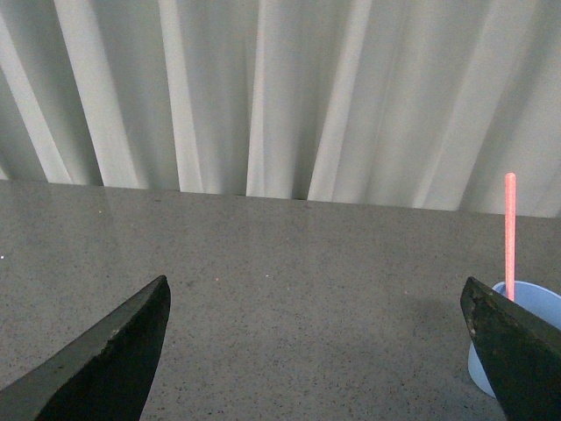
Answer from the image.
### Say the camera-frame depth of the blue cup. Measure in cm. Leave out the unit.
33.9

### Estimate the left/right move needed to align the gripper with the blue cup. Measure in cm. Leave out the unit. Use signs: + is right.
+24.4

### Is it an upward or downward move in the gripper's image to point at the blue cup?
down

